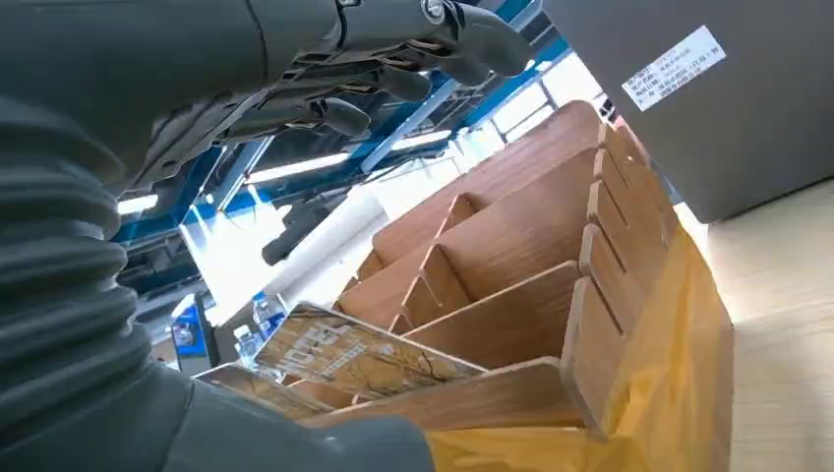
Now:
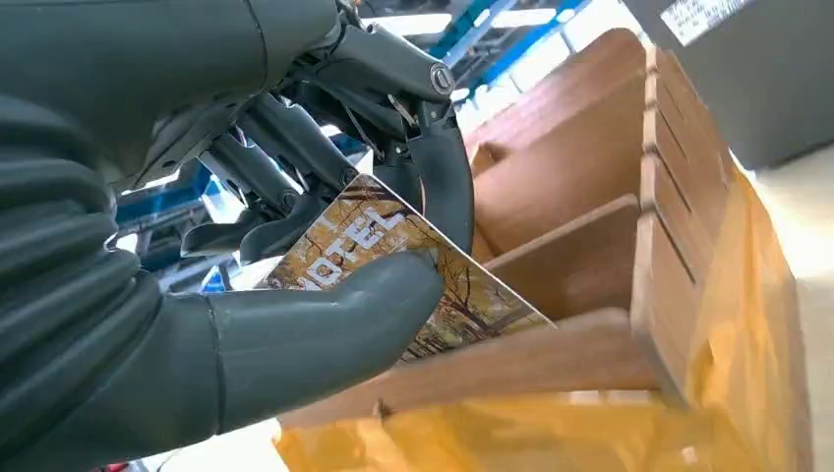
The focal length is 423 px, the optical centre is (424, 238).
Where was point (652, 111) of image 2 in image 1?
[597, 184]
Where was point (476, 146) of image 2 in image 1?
[456, 195]
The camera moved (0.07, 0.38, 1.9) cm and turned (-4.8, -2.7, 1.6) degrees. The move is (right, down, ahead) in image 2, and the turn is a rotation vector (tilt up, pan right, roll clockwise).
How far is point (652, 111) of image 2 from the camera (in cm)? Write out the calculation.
Match in image 1: (597, 184)
Lens distortion: small
Corrected for the turn = (597, 184) rotated by (4.8, 2.7, -1.6) degrees = (621, 141)
Shift in x = 621 - 652 = -31 px
Pixels from centre = 621 - 424 = 197 px
Depth = (focal length * move right - pixels from centre * move ahead) / shift = (423 * 0.07 - 197 * 1.9) / (-31) = (29.61 - 374.3) / (-31) = -344.69 / (-31) = 11.1 cm
